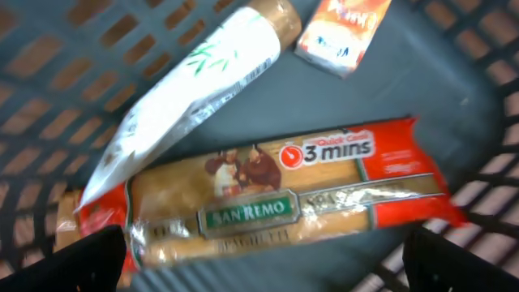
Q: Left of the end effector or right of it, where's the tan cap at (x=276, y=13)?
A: right
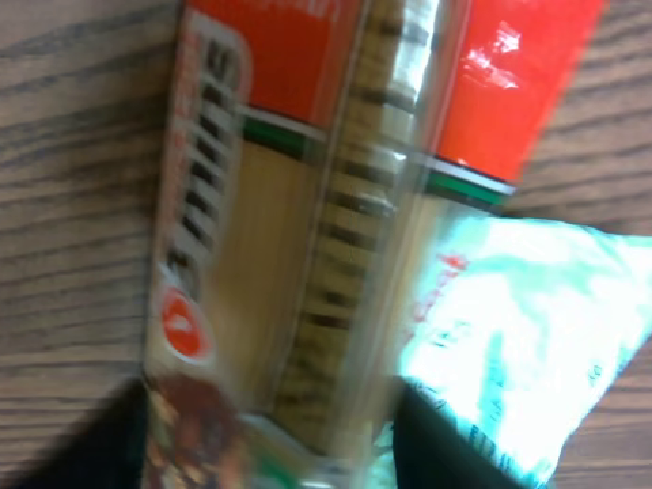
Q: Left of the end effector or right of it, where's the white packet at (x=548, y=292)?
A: right
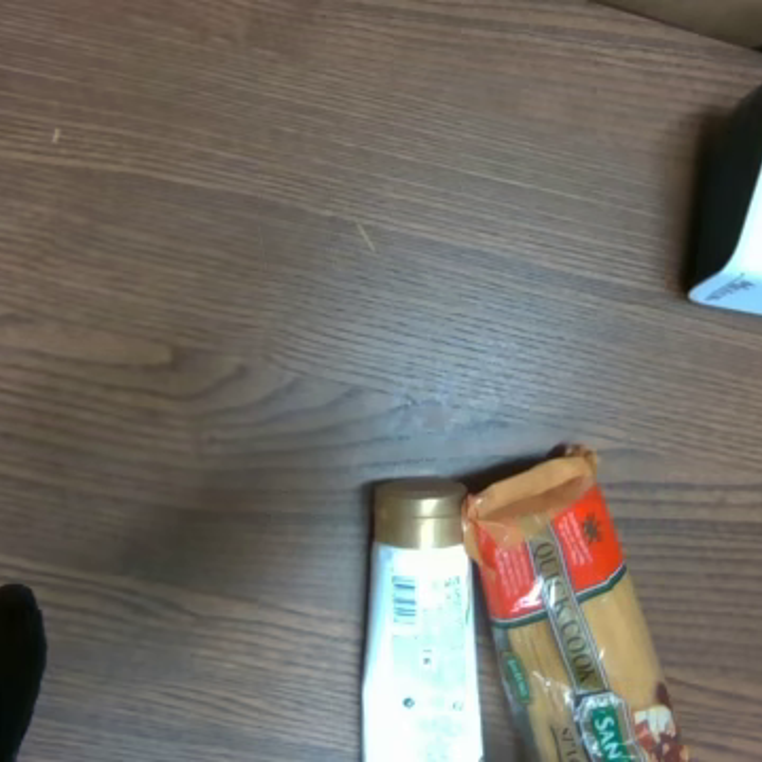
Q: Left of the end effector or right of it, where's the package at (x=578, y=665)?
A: right
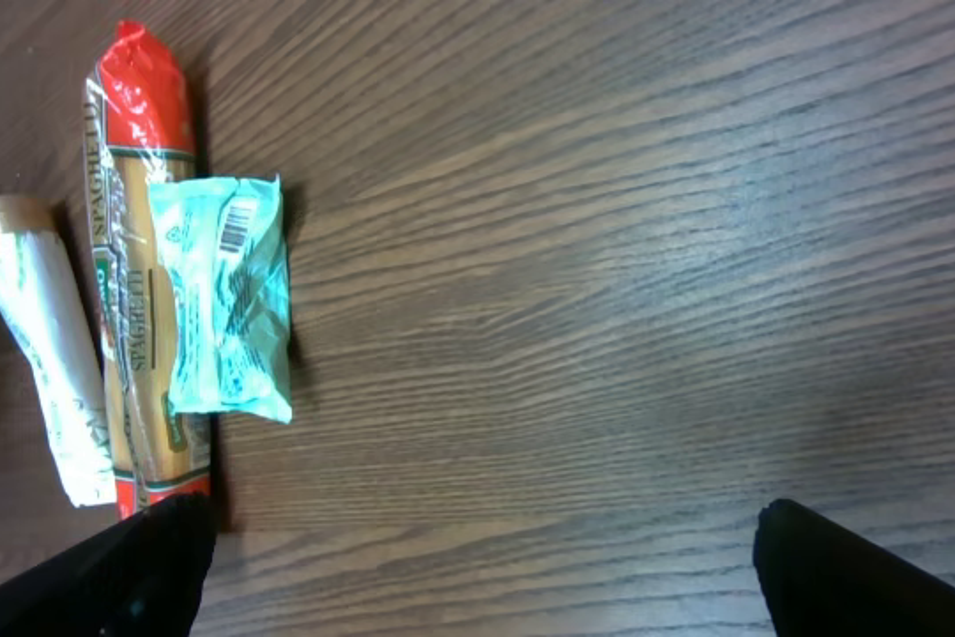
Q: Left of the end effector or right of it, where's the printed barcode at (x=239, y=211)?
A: left
